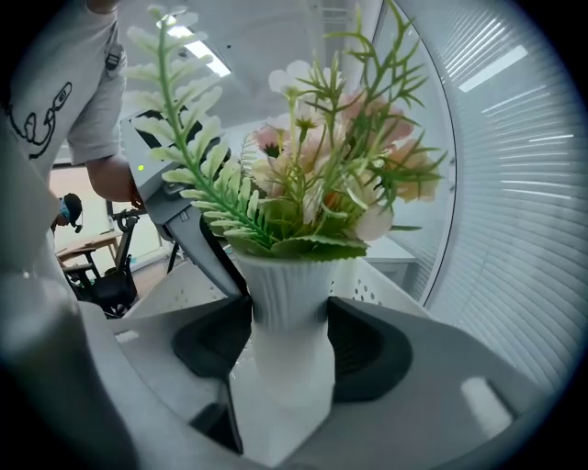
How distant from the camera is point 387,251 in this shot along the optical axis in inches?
23.11

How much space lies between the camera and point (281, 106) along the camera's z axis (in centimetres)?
215.3

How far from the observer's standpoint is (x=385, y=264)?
54.2cm

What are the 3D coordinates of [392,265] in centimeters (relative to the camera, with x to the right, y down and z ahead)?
(45.6, 15.9, 53.7)

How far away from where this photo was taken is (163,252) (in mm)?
2223

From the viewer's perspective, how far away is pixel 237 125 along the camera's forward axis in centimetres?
241.6

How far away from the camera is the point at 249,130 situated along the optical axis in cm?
239.7

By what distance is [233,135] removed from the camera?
2.485 meters

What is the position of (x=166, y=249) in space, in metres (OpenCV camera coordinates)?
(-2.553, 0.380, 2.258)

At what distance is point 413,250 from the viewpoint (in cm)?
54.0

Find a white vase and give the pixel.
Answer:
(279, 274)
